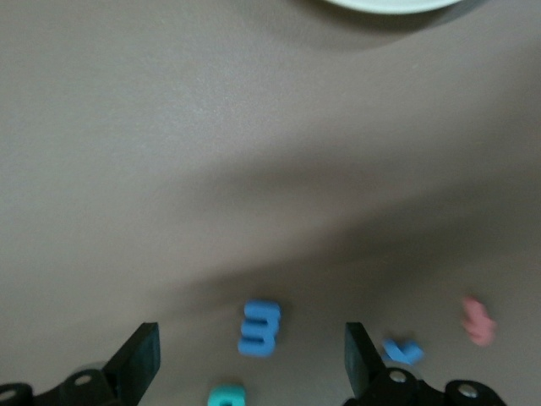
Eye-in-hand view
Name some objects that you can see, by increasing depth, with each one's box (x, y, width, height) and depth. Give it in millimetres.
blue number three: [238, 300, 43, 57]; 219 mm
pink toy letter: [462, 297, 34, 49]; 225 mm
blue toy letter: [383, 339, 41, 26]; 227 mm

